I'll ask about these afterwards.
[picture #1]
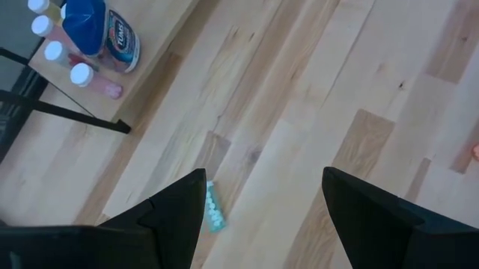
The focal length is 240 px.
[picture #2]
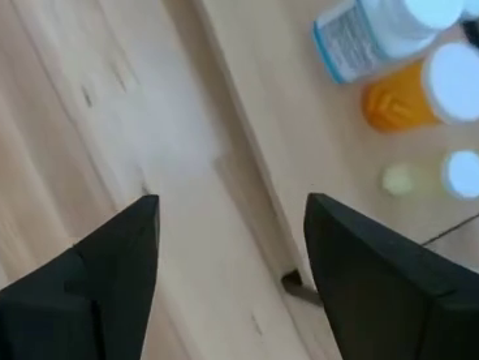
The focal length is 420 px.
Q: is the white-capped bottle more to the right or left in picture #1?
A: Left.
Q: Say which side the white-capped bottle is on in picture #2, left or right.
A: Right.
